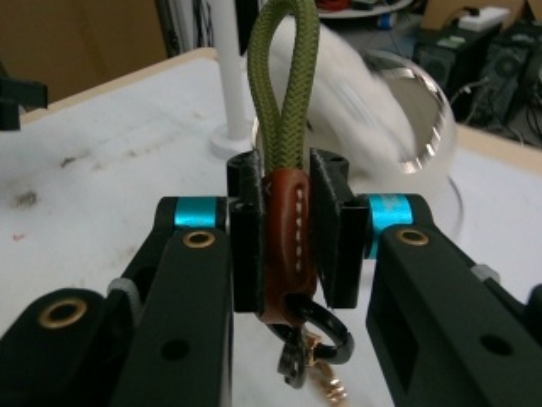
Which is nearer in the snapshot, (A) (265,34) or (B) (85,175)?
(A) (265,34)

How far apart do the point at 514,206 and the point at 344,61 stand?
0.209 metres

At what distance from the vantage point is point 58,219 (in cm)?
32.6

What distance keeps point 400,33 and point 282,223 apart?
2.887 metres

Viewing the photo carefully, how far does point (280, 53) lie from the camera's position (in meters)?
0.200

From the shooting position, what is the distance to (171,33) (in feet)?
6.516

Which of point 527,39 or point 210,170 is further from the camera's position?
point 527,39

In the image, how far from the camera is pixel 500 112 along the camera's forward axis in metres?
1.536

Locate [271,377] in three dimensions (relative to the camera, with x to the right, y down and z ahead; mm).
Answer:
(0, 99, 211)

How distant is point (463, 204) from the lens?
0.289 meters

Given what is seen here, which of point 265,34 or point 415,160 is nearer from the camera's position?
point 265,34

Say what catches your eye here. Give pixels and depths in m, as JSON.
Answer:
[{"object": "white bowl", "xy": [403, 128], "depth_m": 0.201}]

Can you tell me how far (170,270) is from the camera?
64mm

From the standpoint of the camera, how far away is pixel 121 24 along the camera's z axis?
5.631 feet

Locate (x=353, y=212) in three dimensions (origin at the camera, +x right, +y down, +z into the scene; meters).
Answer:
(0.018, 0.002, 0.083)

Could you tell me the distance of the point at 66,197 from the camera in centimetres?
35.0

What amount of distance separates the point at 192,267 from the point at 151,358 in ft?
0.067

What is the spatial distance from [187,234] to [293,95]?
0.056 meters
